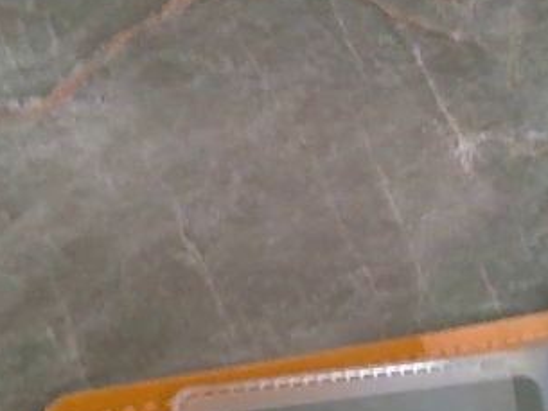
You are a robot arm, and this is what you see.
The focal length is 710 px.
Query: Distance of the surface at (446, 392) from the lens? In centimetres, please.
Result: 10.9
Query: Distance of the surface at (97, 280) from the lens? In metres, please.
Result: 0.101
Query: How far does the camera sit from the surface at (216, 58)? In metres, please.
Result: 0.112
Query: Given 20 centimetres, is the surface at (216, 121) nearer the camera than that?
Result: yep
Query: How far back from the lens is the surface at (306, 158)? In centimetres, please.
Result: 11.3
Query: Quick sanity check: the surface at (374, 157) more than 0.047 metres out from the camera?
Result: yep
